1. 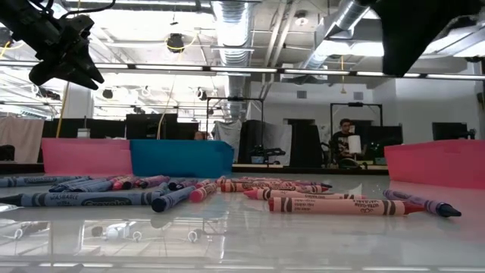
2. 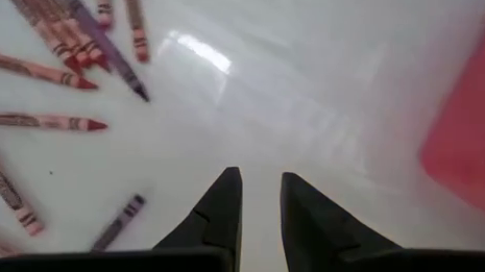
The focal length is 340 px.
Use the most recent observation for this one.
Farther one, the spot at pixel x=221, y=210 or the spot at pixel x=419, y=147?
Looks like the spot at pixel x=419, y=147.
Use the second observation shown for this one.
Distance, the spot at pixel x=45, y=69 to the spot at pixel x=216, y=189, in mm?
Straight line: 195 millimetres.
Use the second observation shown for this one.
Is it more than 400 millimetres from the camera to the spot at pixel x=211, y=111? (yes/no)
No.
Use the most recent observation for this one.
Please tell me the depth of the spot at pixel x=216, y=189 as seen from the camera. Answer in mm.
87 millimetres, roughly.
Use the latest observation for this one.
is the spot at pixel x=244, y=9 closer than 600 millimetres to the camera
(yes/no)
Yes.
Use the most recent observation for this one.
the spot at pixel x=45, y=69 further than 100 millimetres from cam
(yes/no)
Yes.
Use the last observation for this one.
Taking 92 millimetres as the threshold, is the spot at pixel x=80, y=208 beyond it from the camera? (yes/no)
Yes.
